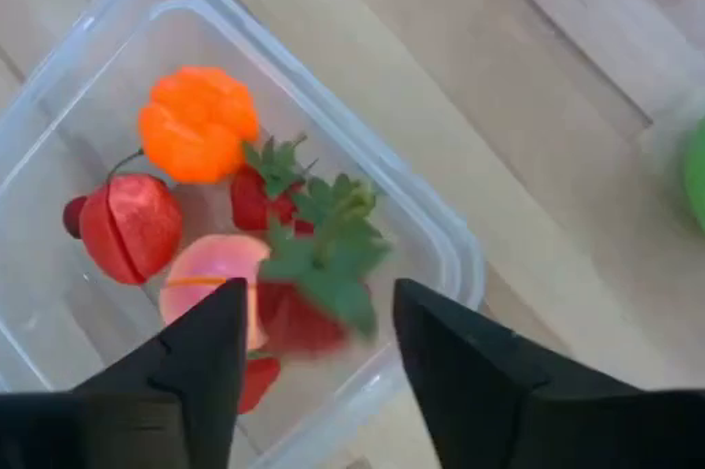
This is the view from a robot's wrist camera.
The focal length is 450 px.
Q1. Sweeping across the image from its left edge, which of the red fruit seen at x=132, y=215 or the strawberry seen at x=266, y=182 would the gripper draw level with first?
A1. the red fruit

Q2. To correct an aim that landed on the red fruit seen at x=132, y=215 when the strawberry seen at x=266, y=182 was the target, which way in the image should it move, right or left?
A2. right

